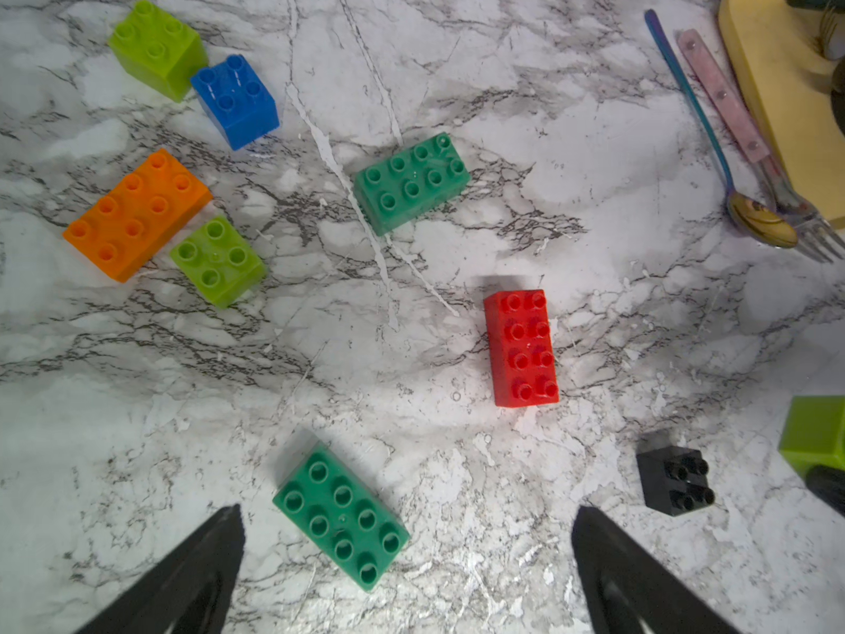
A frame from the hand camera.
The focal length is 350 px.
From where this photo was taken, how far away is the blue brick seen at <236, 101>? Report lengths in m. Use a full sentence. In camera coordinates, the blue brick seen at <236, 101> has a depth of 0.184 m.
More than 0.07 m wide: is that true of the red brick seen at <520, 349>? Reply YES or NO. NO
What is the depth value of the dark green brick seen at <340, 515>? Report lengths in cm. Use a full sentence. Looking through the camera, the dark green brick seen at <340, 515> is about 17.1 cm away.
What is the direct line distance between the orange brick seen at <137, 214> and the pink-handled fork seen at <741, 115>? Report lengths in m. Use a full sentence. The straight-line distance between the orange brick seen at <137, 214> and the pink-handled fork seen at <741, 115> is 0.426 m.
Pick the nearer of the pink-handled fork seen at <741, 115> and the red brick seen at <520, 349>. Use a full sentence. Comparing how far the pink-handled fork seen at <741, 115> and the red brick seen at <520, 349> are from the camera, the nearer is the red brick.
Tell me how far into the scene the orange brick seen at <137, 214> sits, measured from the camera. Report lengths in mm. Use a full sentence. In camera coordinates, the orange brick seen at <137, 214> has a depth of 178 mm.
